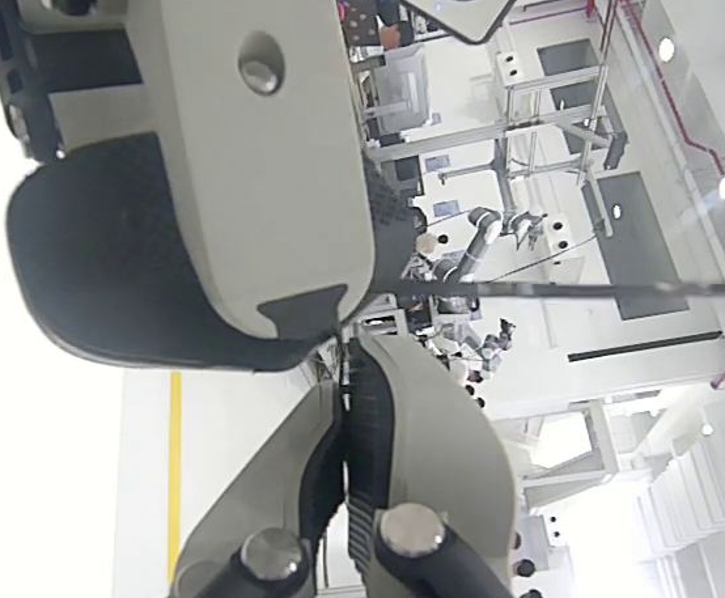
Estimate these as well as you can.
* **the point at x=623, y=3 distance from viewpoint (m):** 7.18
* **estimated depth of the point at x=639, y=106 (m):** 6.82
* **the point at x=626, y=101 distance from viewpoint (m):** 6.88
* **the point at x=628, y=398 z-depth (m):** 6.37
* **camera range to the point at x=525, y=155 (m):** 5.86
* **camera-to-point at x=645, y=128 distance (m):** 6.73
